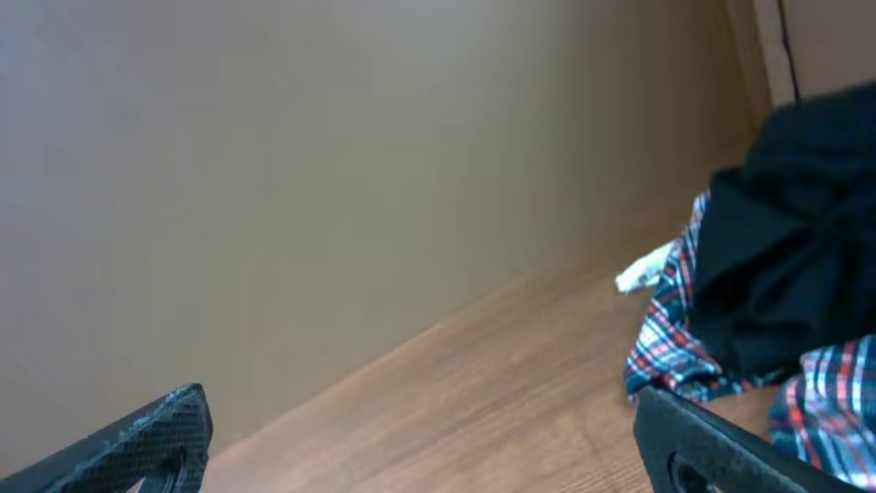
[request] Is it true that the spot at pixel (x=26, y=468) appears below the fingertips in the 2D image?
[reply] Yes.
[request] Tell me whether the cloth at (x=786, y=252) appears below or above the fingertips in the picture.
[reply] Above.
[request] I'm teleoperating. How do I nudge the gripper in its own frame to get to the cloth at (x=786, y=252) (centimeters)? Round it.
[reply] 24 cm to the right, 6 cm down, 20 cm forward.
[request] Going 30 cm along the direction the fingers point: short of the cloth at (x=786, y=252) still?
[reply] No.
